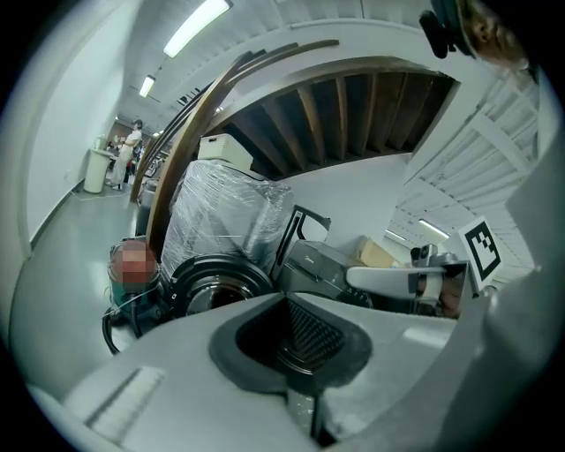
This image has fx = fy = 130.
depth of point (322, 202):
1.725 m.
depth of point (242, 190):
0.567 m.
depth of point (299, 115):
0.904 m.
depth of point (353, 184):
1.598 m.
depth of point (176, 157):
0.821 m.
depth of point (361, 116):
0.904 m.
